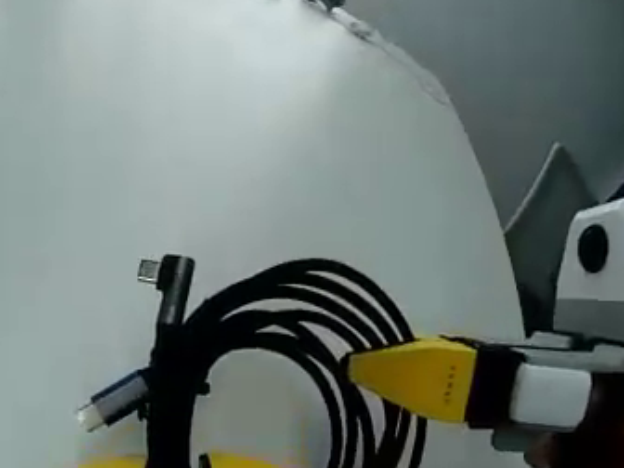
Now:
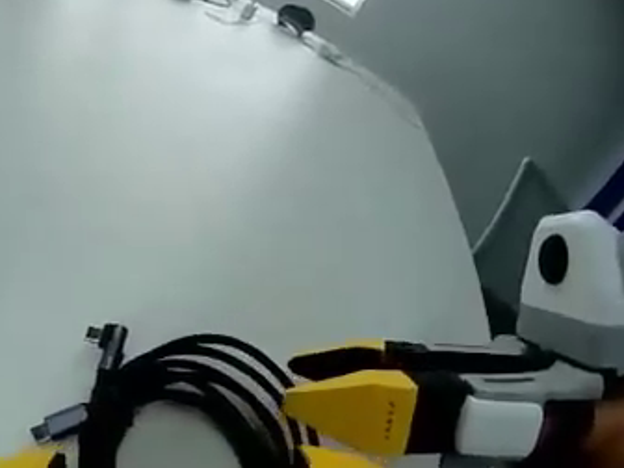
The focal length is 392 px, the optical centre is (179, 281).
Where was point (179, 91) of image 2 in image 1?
[212, 61]
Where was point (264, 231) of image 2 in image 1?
[304, 202]
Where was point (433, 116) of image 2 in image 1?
[462, 97]
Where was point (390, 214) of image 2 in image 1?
[426, 192]
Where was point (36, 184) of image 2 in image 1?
[68, 150]
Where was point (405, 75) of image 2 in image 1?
[434, 55]
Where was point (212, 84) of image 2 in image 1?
[245, 55]
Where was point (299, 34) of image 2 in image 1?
[328, 9]
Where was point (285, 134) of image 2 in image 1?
[320, 107]
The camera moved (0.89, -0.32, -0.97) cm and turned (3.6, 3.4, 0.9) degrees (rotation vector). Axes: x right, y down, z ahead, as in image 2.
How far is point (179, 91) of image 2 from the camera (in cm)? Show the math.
Same point in image 1: (212, 61)
Lens distortion: too large to triangulate
Depth by eye ≈ 37.9 cm
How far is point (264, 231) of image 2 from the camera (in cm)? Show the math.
Same point in image 1: (304, 202)
Lens distortion: too large to triangulate
Depth by eye ≈ 28.2 cm
